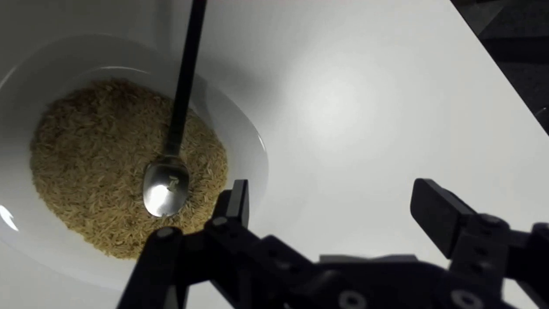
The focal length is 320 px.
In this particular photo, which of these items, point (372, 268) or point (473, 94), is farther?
point (473, 94)

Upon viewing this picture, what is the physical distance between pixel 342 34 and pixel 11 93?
26.9cm

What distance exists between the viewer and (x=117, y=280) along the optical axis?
0.972 feet

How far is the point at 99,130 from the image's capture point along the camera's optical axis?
26.7 cm

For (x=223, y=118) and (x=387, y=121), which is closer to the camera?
(x=223, y=118)

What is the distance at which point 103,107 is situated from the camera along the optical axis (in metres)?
0.26

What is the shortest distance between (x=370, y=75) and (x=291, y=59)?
0.08 meters

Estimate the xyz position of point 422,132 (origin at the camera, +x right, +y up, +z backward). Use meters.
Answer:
(0.155, 0.023, -0.334)

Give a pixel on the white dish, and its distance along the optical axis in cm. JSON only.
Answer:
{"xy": [242, 149], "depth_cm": 29.4}

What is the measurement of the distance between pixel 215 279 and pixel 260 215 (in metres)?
0.22

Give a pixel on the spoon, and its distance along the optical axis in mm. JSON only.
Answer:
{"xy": [180, 107], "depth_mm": 248}

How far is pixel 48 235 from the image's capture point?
10.89 inches

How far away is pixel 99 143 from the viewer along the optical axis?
0.887 ft

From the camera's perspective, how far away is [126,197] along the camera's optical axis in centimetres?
29.2

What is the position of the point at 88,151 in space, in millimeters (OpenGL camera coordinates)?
(-158, 2, -270)

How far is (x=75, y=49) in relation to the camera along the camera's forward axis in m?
0.25

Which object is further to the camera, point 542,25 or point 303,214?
point 542,25

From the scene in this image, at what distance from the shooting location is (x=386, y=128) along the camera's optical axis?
0.33 metres

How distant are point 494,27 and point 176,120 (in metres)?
1.29
